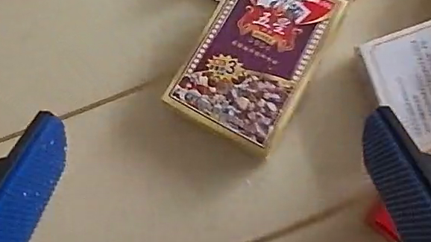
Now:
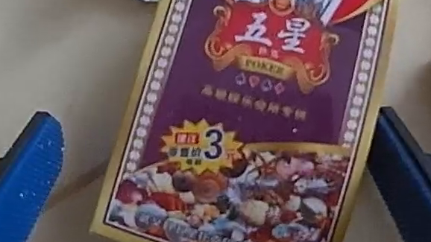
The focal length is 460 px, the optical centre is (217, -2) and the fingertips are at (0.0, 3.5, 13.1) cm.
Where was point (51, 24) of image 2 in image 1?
[156, 4]
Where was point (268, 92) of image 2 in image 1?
[262, 48]
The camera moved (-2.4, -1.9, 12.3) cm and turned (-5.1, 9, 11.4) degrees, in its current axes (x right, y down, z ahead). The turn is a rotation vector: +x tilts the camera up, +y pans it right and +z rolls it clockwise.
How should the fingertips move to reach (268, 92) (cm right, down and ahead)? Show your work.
In image 1: (262, 48)
Lens distortion: small
Corrected for the turn = (262, 48) rotated by (5.1, -9, -11.4) degrees = (195, 4)
Shift in y = 4 - 92 = -88 px
Pixels from centre = 4 - (-2) = 6 px
Depth = (focal length * move down - pixels from centre * move ahead) / shift = (460 * (-1.9) - 6 * 12.3) / (-88) = (-874 - 73.8) / (-88) = -947.8 / (-88) = 10.8 cm
Right of the camera = (x - centre x) * depth / focal length = (268 - 217) * 10.8 / 460 = 1.2 cm
Down from the camera = (y - centre y) * depth / focal length = (92 - (-2)) * 10.8 / 460 = 2.2 cm
Offset = (right, down, depth) - fingertips = (1.2, 2.2, 10.8) - (0.0, 3.5, 13.1) = (1.2, -1.3, -2.3) cm
Is that point where the fingertips would close? no
